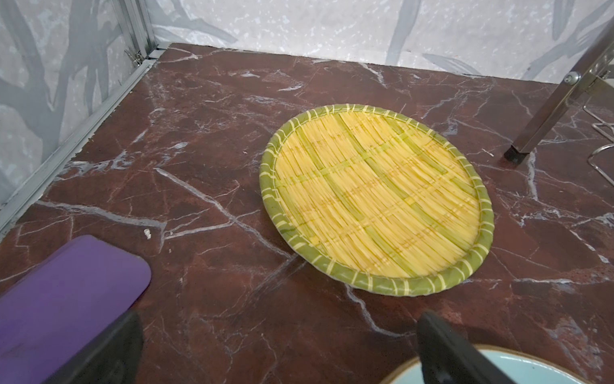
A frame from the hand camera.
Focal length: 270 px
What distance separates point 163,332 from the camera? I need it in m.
0.158 m
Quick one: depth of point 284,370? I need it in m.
0.156 m
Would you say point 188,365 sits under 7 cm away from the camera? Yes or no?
No
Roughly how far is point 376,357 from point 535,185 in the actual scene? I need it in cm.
22.2 cm
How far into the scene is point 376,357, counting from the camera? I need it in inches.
6.6 in
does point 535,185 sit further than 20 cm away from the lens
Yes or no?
Yes
